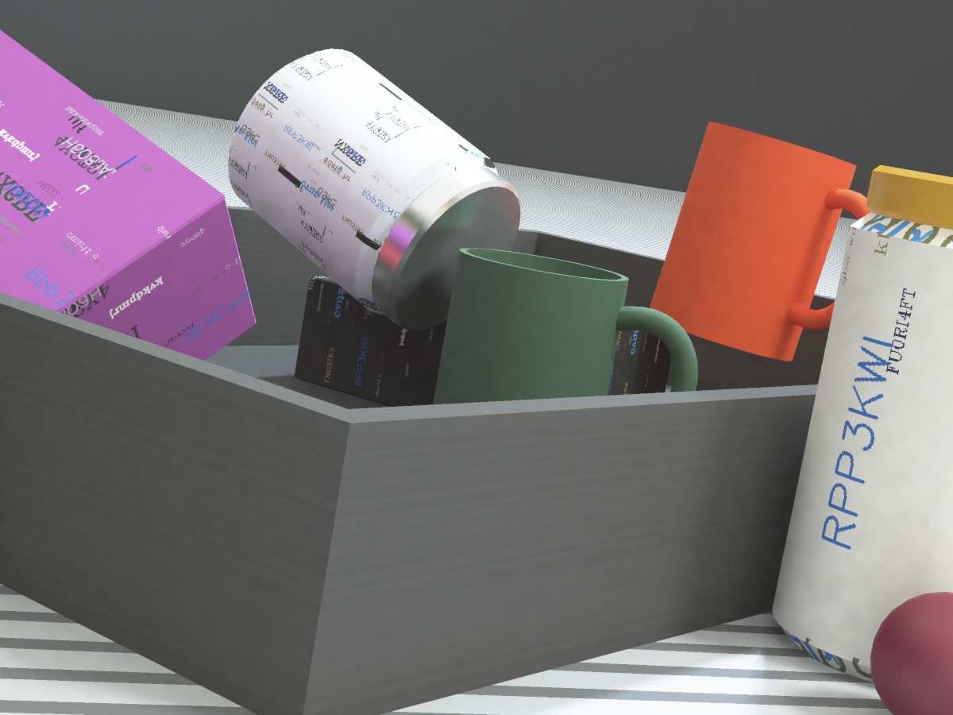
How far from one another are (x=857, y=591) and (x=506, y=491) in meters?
0.132

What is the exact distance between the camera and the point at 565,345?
692 mm

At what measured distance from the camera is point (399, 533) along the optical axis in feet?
1.342

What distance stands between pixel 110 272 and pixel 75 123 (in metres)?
0.074

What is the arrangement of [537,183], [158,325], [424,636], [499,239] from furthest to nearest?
[537,183], [499,239], [158,325], [424,636]

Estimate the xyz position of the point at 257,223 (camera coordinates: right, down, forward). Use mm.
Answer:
(-114, -70, 891)

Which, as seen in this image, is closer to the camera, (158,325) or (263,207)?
(158,325)

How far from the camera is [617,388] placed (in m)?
0.864

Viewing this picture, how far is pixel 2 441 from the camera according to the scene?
0.466 metres

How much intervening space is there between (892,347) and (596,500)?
10.2 centimetres

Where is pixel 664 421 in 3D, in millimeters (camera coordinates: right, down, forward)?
(54, 18, 492)

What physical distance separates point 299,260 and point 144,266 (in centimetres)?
37.9

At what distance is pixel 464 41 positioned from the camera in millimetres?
4229

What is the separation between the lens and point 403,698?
1.396ft

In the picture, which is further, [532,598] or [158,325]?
[158,325]

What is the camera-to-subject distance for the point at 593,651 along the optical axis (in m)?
0.491

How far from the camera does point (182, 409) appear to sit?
1.381 feet
